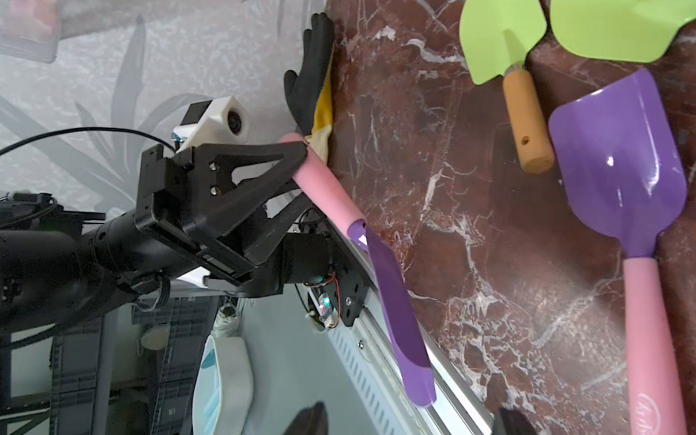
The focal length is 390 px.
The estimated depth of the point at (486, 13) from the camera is 32 centimeters.
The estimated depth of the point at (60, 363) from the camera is 205 centimeters.
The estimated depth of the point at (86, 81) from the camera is 64 centimeters.
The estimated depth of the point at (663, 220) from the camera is 20 centimeters.
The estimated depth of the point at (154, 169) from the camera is 27 centimeters.
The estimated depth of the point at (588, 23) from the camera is 24 centimeters.
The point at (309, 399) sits 58 centimeters from the camera.
